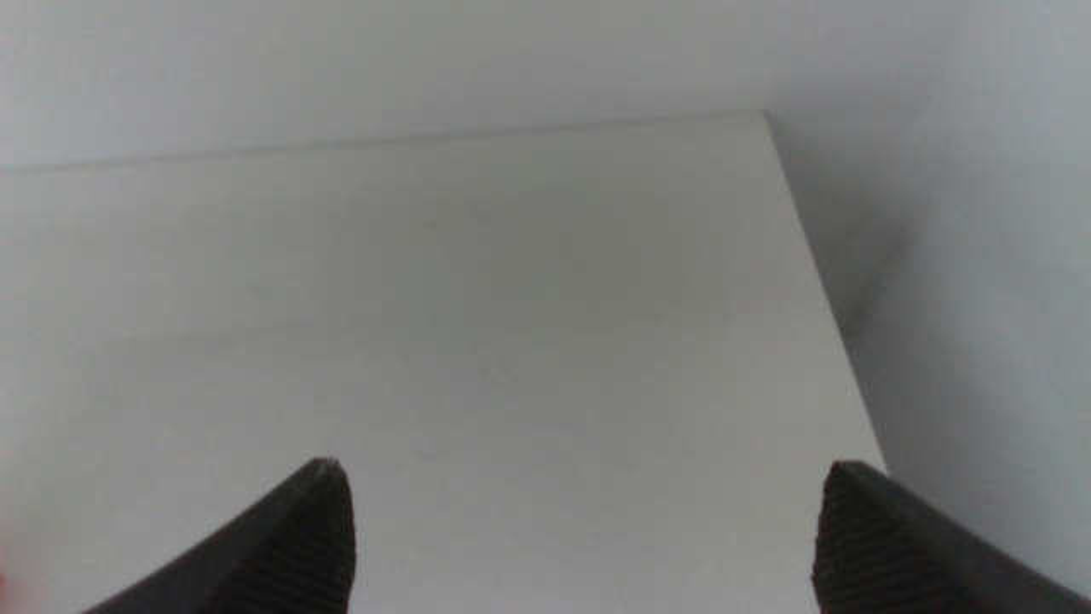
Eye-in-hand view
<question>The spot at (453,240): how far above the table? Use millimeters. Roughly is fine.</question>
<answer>0</answer>
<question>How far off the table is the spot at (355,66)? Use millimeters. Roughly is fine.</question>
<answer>67</answer>
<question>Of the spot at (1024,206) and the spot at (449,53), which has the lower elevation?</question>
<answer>spot at (1024,206)</answer>
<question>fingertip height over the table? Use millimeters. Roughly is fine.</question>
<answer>314</answer>
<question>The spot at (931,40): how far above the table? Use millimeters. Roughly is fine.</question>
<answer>54</answer>
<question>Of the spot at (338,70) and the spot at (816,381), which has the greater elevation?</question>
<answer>spot at (338,70)</answer>
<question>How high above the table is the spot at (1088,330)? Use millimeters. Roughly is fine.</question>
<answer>28</answer>
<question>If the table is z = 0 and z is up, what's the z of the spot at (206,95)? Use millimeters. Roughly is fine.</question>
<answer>50</answer>
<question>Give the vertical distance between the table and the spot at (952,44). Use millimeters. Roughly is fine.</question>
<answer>52</answer>
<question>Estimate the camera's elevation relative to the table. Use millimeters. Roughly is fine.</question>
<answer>429</answer>
